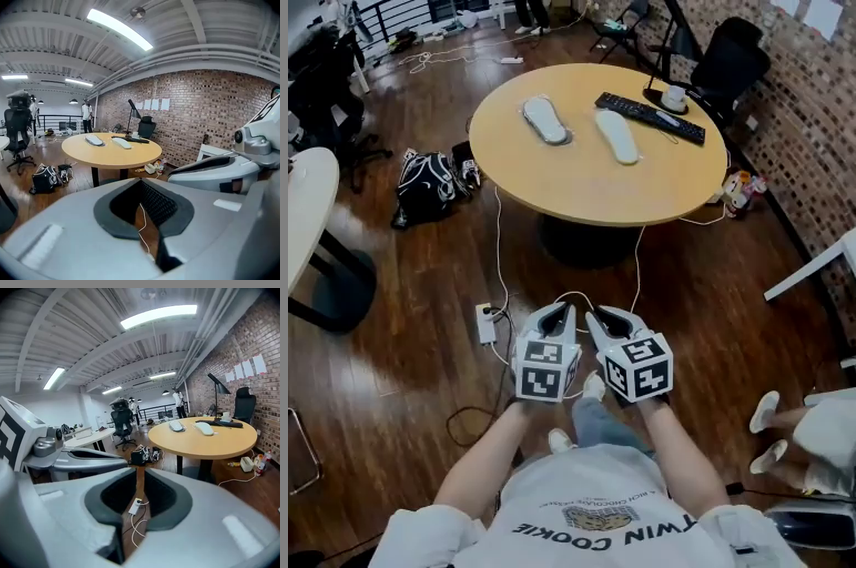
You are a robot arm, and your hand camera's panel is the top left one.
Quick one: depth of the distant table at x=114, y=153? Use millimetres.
551mm
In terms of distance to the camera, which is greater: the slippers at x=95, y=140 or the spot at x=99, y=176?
the spot at x=99, y=176
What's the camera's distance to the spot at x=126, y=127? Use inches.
118.1in
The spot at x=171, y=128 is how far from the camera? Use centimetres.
190.8cm
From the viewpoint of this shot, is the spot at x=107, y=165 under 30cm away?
no
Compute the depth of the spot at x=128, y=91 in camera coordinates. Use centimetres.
283.1cm
